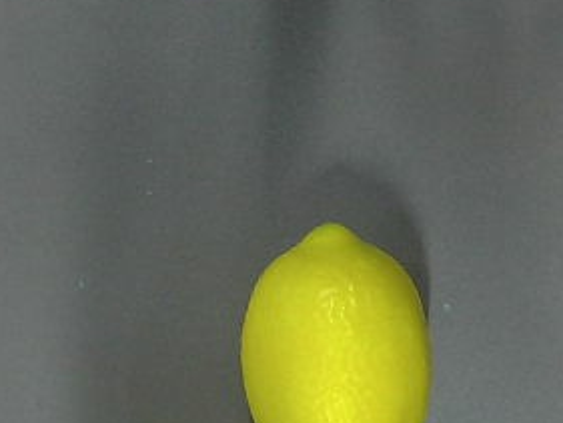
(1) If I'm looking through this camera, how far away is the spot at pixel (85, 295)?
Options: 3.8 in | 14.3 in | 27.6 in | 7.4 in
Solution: 14.3 in
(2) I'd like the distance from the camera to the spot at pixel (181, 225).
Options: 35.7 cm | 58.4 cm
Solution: 35.7 cm
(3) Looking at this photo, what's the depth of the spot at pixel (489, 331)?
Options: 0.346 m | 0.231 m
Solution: 0.346 m
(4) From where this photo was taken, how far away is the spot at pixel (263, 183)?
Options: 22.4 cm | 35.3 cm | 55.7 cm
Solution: 35.3 cm
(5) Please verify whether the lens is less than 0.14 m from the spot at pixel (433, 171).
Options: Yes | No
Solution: No
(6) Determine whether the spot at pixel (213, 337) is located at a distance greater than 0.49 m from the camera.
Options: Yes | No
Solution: No
